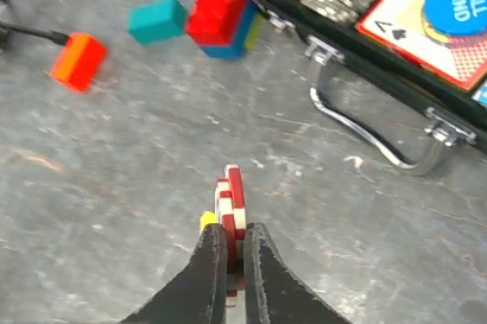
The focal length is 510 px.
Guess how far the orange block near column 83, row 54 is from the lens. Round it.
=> About 49 cm
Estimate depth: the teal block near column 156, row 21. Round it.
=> About 46 cm
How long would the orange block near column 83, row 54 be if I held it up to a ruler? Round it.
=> About 5 cm
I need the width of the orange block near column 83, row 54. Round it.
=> About 4 cm
